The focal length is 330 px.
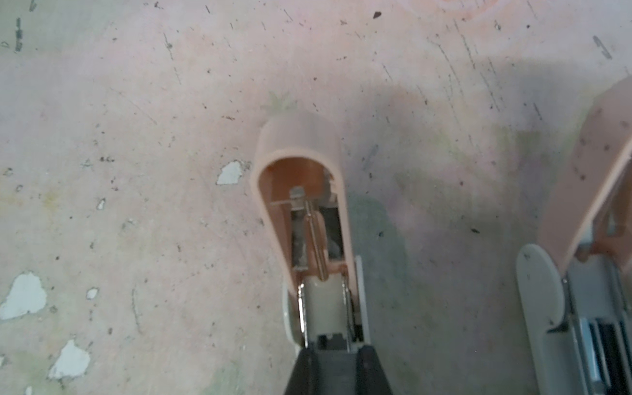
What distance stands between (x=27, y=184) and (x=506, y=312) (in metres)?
0.216

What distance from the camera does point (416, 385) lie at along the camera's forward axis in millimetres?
122

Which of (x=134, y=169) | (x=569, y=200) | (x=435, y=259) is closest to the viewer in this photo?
(x=569, y=200)

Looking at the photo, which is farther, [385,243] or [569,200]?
[385,243]

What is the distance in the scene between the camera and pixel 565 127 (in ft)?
0.434

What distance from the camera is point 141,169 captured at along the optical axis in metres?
0.155

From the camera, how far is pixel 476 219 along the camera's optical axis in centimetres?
13.0

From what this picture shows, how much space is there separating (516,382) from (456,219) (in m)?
0.058

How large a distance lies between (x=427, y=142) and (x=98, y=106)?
0.159 metres

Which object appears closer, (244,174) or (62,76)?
(244,174)

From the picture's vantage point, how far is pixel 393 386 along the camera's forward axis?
4.86 inches

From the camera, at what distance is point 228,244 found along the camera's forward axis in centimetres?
14.2

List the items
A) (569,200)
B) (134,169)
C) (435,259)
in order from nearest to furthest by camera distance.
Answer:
1. (569,200)
2. (435,259)
3. (134,169)

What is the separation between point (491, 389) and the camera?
119 mm

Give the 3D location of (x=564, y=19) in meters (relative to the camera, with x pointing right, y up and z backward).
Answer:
(0.116, 0.078, -0.141)

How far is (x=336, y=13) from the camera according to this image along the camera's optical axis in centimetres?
15.7

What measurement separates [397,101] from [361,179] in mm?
38

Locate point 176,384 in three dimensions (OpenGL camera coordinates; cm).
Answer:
(-5.4, -6.7, -13.4)

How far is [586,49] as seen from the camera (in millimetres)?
137

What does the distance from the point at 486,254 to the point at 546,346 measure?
0.033 meters

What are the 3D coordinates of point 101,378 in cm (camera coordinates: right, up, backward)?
(-8.5, -6.7, -13.9)

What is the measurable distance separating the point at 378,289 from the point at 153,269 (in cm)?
9.5
